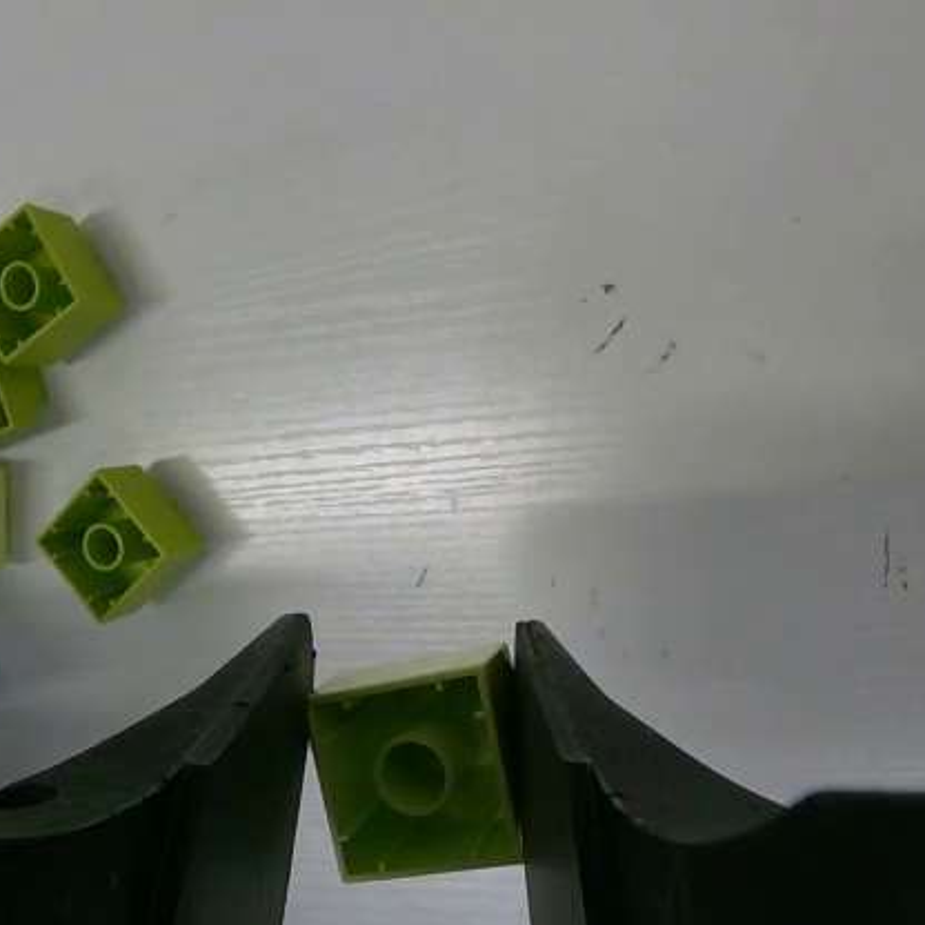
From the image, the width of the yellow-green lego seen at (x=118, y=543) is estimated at 0.037 m.
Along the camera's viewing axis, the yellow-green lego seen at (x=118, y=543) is 0.251 m out.
